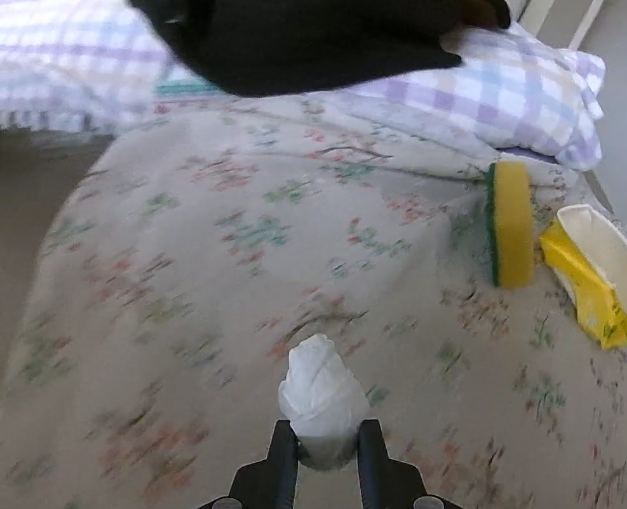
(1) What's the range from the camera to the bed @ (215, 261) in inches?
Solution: 8.8
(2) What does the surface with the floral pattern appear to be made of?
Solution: The floral surface appears to be made of fabric.
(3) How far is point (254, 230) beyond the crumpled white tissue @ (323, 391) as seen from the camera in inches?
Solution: 5.7
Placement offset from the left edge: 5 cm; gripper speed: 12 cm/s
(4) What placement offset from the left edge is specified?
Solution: The specified placement offset from the left edge is 5 cm.
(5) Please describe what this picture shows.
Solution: A gripper holds a crumpled white item above a floral cloth, with a yellow and green sponge and a yellow and white crumpled item to the right, checkered fabric behind, and a dark object at the top.
